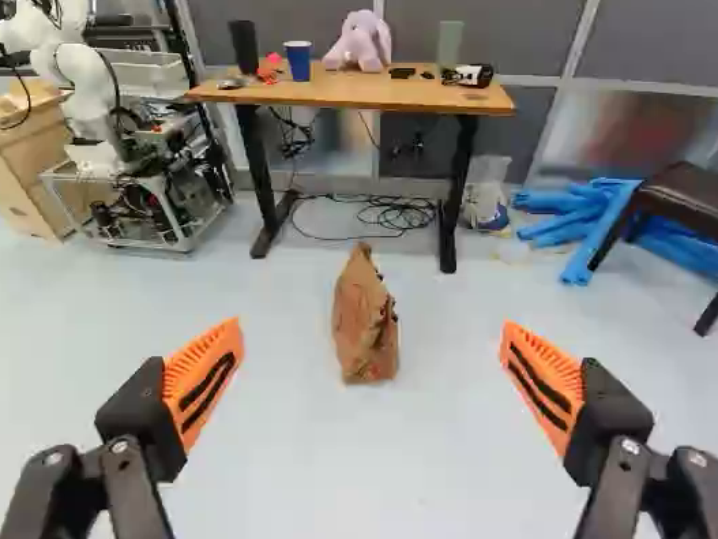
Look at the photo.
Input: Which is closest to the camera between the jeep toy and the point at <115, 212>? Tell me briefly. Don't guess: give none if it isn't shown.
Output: none
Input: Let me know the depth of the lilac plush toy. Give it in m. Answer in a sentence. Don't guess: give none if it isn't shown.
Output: Looking through the camera, the lilac plush toy is about 1.25 m away.
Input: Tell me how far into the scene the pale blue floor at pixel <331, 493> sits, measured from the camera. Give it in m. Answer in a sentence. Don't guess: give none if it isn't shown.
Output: The camera depth at the pale blue floor at pixel <331, 493> is 0.86 m.
